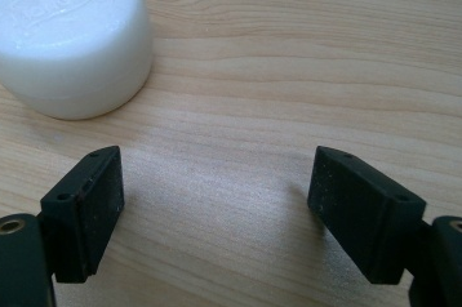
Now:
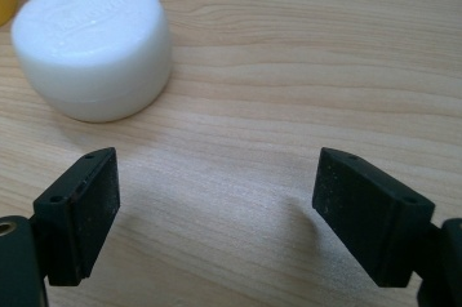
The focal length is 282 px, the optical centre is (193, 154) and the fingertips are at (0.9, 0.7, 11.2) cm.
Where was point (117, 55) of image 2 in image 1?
[88, 47]
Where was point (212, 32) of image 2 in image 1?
[198, 23]
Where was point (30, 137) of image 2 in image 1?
out of view
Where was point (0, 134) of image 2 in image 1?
out of view
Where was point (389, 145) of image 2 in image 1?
[380, 144]
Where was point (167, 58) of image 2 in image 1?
[147, 50]
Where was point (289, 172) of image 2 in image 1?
[277, 173]
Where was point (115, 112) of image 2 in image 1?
[91, 109]
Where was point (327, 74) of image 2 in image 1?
[318, 68]
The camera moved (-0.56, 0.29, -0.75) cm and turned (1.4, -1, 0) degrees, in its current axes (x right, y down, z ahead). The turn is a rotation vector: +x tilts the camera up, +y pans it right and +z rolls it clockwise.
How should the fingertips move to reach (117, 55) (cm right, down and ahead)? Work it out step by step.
In image 1: (88, 47)
Lens distortion: small
Corrected for the turn = (88, 47) rotated by (-1.4, 1, 0) degrees = (94, 55)
Shift in x = 94 − 117 = -23 px
Pixels from centre = 94 − 193 = -99 px
Depth = (focal length × move right − pixels from centre × move ahead) / shift = (282 × (-0.56) − (-99) × (-0.75)) / (-23) = (-157.92 − 74.25) / (-23) = -232.17 / (-23) = 10.1 cm
Right of the camera = (x − centre x) × depth / focal length = (117 − 193) × 10.1 / 282 = -2.7 cm
Down from the camera = (y − centre y) × depth / focal length = (55 − 154) × 10.1 / 282 = -3.5 cm
Offset = (right, down, depth) − fingertips = (-2.7, -3.5, 10.1) − (0.9, 0.7, 11.2) = (-3.6, -4.2, -1.1) cm
Between the fingers? no
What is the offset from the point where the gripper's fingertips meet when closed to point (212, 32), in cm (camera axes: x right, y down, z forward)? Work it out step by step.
In image 1: (198, 23)
Lens distortion: small
Corrected for the turn = (198, 23) rotated by (-1.4, 1, 0) degrees = (203, 31)
Shift in x = 203 − 212 = -9 px, too small to triangulate
Depth ≈ 16.3 cm
Right of the camera = (x − centre x) × depth / focal length = (212 − 193) × 16.3 / 282 = 1.1 cm
Down from the camera = (y − centre y) × depth / focal length = (32 − 154) × 16.3 / 282 = -7.1 cm
Offset = (right, down, depth) − fingertips = (1.1, -7.1, 16.3) − (0.9, 0.7, 11.2) = (0.2, -7.8, 5.1) cm
Between the fingers? no
